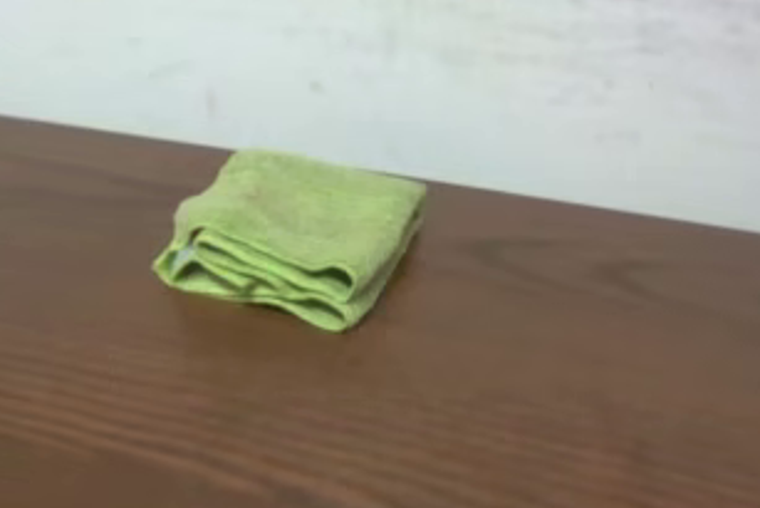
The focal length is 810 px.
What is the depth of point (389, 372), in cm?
41.2
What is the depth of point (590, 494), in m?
0.350
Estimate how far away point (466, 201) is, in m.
0.592
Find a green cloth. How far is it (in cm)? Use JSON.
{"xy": [300, 226], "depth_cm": 46.9}
